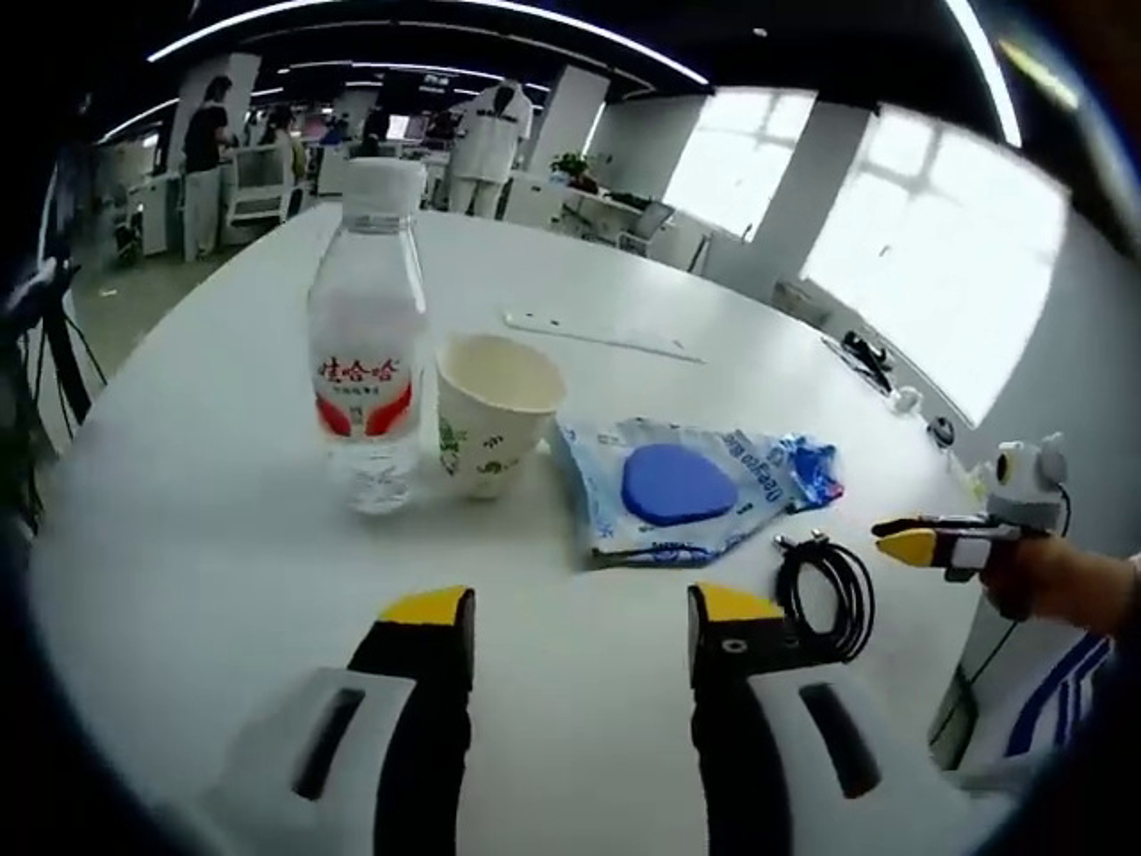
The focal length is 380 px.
The paper cup or the blue tissue pack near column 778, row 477: which is wider in real life? Answer: blue tissue pack
Across the image, toward the paper cup, which way does the blue tissue pack need to go? Left or right? Answer: left
Would carrying the paper cup to the blue tissue pack move it farther from the camera or closer to the camera? Answer: farther
